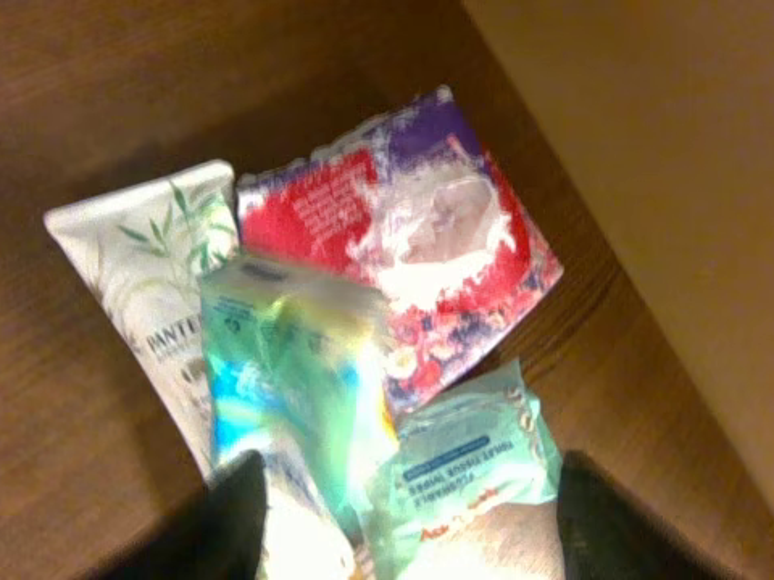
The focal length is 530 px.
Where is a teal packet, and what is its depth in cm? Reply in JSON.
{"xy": [295, 327], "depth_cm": 17.9}
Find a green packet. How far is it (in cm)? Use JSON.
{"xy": [478, 461], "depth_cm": 26.0}
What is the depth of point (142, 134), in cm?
25.1
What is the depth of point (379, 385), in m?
0.200
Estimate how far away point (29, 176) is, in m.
0.226
